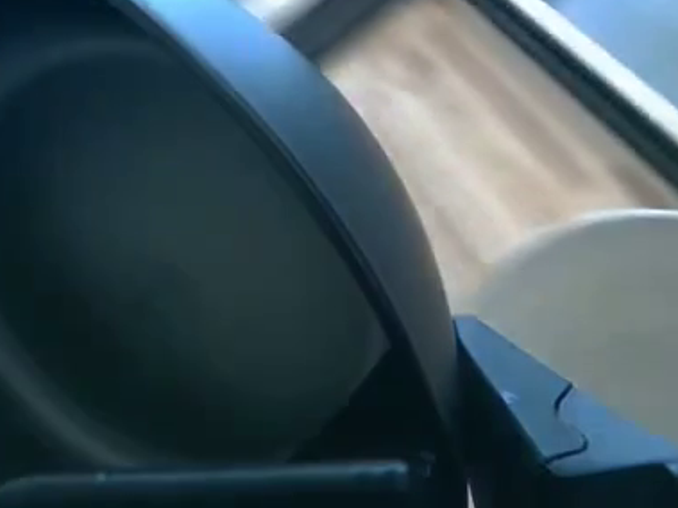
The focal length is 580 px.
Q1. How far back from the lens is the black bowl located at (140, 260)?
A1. 142 millimetres

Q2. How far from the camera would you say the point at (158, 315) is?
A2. 146 millimetres

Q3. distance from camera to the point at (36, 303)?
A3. 158 millimetres

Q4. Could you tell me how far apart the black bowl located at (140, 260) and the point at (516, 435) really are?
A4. 102 millimetres

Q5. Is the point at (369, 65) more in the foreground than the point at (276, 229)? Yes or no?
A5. No

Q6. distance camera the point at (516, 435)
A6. 68 millimetres

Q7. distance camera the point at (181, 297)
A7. 142 millimetres

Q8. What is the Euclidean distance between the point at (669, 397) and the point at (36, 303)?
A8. 257 millimetres

